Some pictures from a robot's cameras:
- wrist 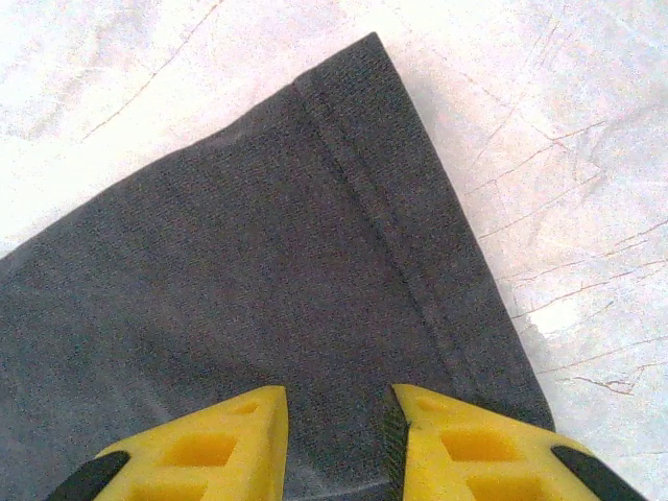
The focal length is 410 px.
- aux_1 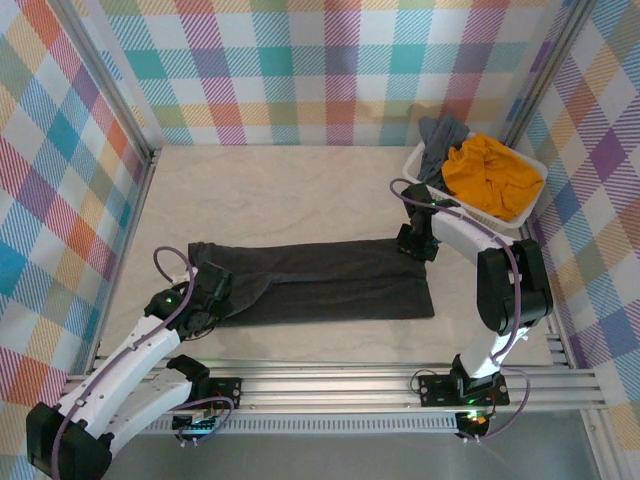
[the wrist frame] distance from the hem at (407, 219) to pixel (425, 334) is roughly 1.4 in
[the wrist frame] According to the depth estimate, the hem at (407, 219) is 4.2 in from the camera.
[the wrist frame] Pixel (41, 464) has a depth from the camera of 6.0 in.
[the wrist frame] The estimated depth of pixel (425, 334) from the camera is 4.7 in.
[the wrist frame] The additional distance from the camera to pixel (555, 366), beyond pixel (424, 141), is 1.1 in.
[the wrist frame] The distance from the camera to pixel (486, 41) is 4.1 in.
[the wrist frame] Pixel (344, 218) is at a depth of 4.4 in.
